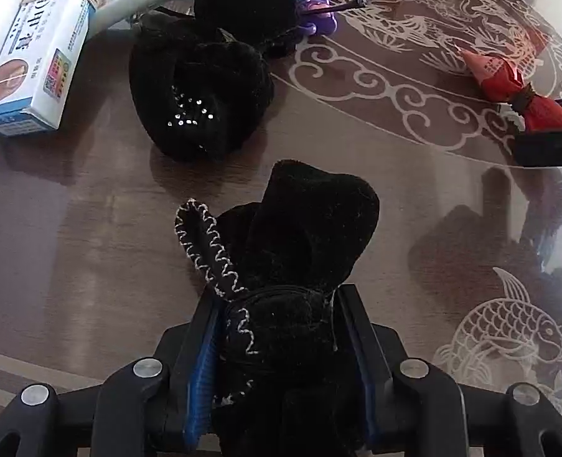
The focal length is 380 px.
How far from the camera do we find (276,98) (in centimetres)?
17.0

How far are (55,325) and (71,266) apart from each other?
0.022 metres

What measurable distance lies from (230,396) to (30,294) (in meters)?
0.083

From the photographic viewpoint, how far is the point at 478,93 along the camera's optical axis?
195mm

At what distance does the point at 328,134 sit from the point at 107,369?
0.422 feet

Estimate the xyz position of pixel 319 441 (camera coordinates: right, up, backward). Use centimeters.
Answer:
(0.9, -5.0, -7.9)

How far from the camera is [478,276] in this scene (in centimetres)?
14.1

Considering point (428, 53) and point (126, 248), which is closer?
point (126, 248)

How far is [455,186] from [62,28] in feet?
0.610

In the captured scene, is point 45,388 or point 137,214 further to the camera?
point 137,214

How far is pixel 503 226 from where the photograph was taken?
15.4 cm

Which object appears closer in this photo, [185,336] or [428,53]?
[185,336]

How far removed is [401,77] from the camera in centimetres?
19.0

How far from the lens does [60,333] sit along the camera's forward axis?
11.2cm

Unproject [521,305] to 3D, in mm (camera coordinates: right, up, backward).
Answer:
(101, -34, -137)

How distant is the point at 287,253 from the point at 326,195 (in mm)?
19

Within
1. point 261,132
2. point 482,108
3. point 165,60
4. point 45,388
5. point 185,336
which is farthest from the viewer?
point 482,108

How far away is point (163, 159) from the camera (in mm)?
148

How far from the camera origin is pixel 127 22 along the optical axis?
0.187 metres

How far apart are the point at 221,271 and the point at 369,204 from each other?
4.5 cm

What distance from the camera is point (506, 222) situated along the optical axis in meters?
0.155

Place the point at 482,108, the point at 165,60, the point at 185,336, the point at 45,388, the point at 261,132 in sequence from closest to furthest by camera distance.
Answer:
1. the point at 45,388
2. the point at 185,336
3. the point at 165,60
4. the point at 261,132
5. the point at 482,108

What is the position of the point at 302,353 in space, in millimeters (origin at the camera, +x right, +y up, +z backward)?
(5, -32, -94)
